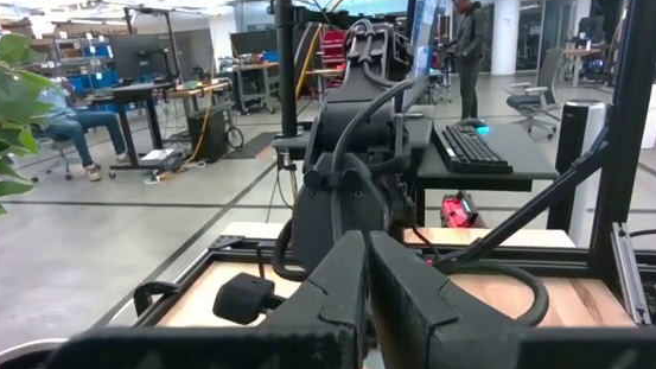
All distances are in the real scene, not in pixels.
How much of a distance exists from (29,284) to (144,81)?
9.046 feet

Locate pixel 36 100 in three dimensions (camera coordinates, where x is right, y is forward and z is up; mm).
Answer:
(-201, 263, 58)

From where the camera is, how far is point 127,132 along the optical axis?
15.056 feet

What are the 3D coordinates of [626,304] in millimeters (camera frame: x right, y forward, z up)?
(453, 574, -182)

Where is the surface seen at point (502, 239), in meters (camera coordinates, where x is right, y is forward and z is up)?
(0.305, 0.670, -0.096)

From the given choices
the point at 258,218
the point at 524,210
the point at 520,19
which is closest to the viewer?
the point at 524,210

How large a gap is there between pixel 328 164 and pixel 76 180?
527.6 centimetres

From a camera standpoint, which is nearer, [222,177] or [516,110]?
[222,177]

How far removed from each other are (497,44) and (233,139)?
4041 mm

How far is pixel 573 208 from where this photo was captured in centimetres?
77.8

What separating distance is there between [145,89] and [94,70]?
132.7 cm

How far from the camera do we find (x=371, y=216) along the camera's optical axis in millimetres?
240

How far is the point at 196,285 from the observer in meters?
0.726

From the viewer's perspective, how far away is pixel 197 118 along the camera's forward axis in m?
4.857

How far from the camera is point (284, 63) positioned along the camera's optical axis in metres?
1.146

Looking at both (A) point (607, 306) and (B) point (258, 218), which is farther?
(B) point (258, 218)

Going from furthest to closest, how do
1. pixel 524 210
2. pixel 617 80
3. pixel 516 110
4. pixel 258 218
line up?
pixel 516 110
pixel 258 218
pixel 524 210
pixel 617 80

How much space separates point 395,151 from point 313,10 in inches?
37.56

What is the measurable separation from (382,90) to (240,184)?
3.828 meters

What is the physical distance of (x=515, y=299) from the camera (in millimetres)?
624

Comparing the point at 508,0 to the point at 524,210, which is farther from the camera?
the point at 508,0

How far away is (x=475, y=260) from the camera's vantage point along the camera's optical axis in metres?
0.702

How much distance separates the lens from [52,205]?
12.656ft
